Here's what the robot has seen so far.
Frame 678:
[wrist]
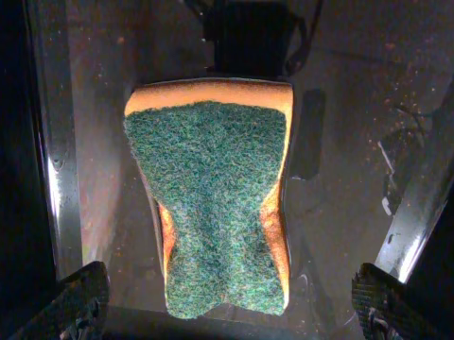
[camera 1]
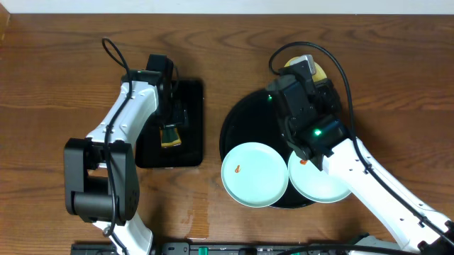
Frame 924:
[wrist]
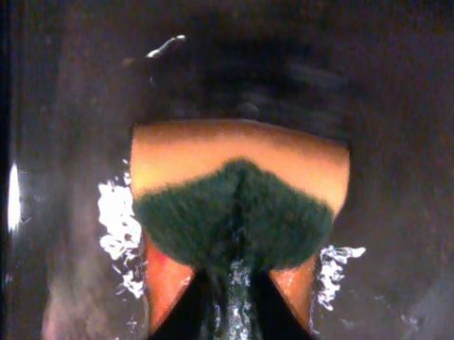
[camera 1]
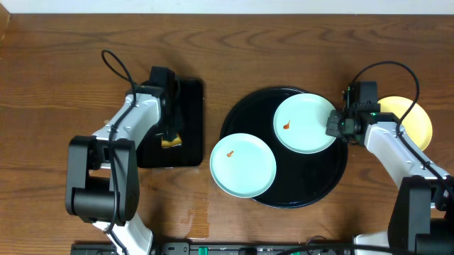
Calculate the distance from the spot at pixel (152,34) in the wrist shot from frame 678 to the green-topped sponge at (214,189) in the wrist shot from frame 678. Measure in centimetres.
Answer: 6.1 cm
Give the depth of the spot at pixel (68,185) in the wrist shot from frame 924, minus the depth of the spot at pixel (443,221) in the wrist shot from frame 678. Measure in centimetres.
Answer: -3.4 cm
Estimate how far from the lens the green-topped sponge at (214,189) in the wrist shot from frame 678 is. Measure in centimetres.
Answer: 9.9 cm
